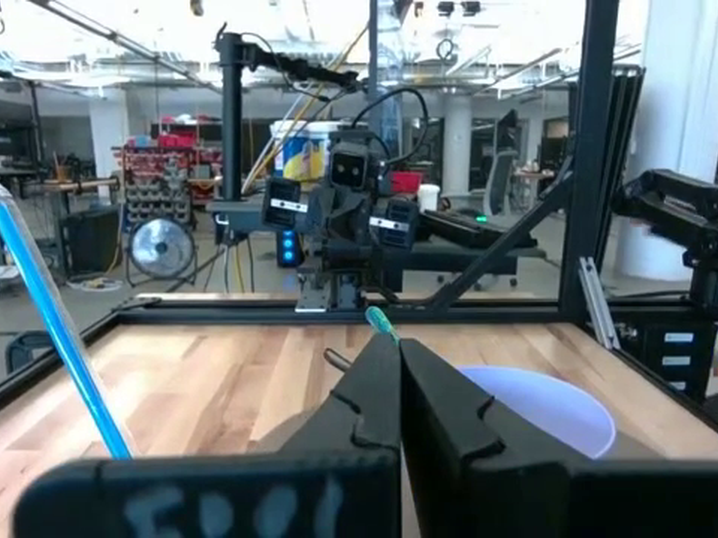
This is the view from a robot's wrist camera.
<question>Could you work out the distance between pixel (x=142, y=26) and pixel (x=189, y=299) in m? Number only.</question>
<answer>4.04</answer>
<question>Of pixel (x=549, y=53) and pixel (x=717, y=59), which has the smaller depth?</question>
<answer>pixel (x=717, y=59)</answer>
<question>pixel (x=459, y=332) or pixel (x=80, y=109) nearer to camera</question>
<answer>pixel (x=459, y=332)</answer>
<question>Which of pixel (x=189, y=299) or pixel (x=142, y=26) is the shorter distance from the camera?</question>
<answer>pixel (x=189, y=299)</answer>
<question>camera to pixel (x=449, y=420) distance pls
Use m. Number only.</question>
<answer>0.07</answer>
